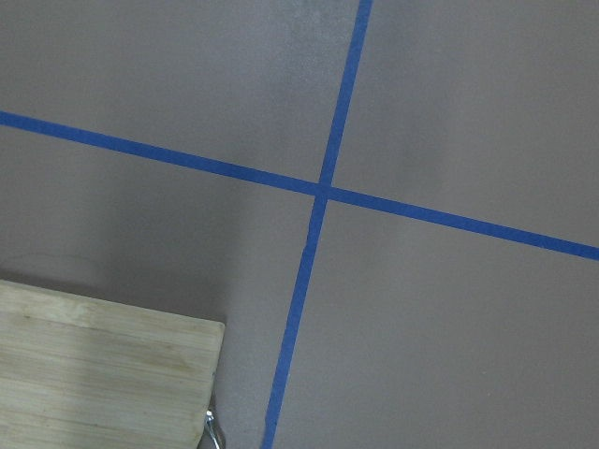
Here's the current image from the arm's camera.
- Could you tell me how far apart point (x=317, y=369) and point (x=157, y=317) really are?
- 0.128 metres
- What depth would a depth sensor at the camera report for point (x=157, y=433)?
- 0.309 metres
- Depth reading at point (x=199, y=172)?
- 0.333 metres
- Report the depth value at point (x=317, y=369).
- 0.338 metres
